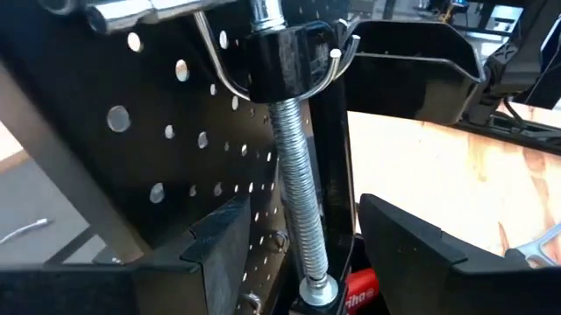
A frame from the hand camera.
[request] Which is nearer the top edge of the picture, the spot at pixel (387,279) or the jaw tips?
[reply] the jaw tips
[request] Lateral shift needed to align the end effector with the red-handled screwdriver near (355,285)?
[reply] 1.6 inches right
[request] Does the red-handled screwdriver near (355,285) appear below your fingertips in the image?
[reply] yes
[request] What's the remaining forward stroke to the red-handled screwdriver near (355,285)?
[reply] 2.5 inches
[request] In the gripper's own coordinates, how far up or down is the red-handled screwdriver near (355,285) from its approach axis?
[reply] 3.8 inches down
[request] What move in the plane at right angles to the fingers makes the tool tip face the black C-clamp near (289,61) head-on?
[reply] 0.3 inches left, then 2.1 inches up
